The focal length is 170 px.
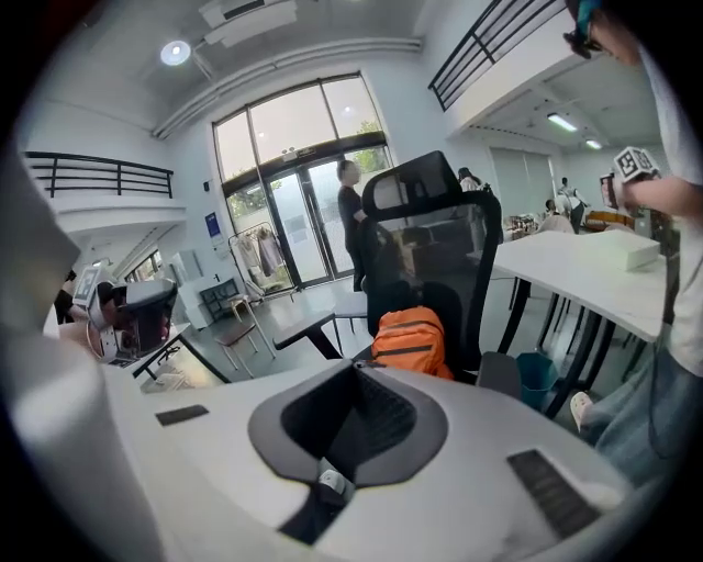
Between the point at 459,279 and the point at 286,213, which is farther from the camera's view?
the point at 286,213

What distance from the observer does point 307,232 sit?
3.144 meters

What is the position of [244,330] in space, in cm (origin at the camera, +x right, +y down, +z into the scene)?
(-95.7, 46.0, 127.8)

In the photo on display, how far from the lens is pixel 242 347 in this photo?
1759 millimetres

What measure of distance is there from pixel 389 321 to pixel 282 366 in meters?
1.316

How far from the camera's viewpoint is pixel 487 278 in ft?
1.217

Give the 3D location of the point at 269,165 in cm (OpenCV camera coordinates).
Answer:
(-163.2, -224.4, 268.1)

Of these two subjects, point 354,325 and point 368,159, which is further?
point 368,159

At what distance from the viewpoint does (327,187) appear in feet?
9.631

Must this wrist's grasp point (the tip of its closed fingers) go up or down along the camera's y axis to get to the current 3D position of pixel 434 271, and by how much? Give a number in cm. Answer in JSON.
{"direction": "up", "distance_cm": 7.6}

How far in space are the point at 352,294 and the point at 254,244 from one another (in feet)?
7.995

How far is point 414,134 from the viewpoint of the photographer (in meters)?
2.378

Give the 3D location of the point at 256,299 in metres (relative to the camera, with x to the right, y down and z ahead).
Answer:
(-1.991, 0.417, 3.136)

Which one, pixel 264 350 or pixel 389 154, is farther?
pixel 389 154

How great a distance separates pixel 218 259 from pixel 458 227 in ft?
12.994

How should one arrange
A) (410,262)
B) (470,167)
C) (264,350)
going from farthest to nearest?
1. (470,167)
2. (264,350)
3. (410,262)

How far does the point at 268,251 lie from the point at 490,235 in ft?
9.901

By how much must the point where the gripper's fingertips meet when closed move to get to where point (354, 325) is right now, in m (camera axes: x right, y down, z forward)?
(0.024, 0.454, 1.656)

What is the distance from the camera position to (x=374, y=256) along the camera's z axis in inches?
26.05

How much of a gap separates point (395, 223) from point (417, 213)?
0.090 meters

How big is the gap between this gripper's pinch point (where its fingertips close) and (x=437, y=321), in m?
0.424

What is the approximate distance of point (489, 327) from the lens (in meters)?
1.134

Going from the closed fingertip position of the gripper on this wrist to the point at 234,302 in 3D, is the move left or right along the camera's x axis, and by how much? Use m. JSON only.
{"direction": "left", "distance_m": 1.177}

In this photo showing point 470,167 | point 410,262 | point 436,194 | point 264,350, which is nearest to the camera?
point 436,194

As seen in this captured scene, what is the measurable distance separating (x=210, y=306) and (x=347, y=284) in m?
2.975

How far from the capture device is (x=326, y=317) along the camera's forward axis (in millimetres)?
607

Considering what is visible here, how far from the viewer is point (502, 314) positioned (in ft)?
3.945
